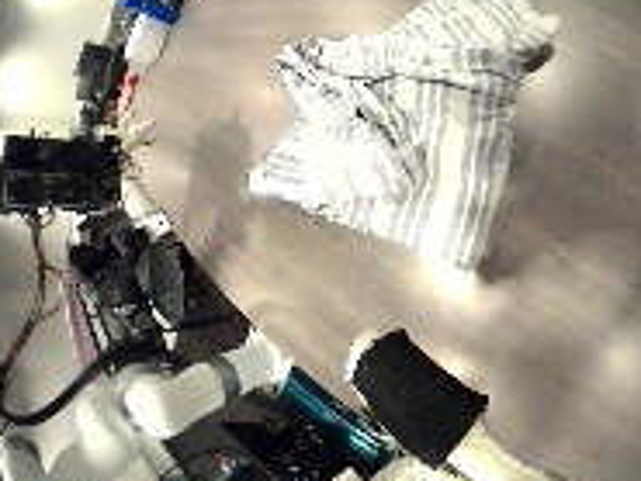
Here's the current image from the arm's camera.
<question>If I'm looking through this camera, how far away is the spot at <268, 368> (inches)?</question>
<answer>The depth is 21.4 in.</answer>
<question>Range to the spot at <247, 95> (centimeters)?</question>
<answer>About 45.9 cm from the camera.</answer>
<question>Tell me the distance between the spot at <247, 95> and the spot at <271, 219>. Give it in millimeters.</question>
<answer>Straight line: 260 mm.</answer>
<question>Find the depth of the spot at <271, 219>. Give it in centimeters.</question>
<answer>About 43.7 cm from the camera.</answer>
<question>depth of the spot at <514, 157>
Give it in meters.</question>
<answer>It's about 0.236 m away.</answer>
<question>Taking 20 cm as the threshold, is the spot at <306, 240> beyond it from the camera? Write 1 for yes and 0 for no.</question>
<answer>1</answer>
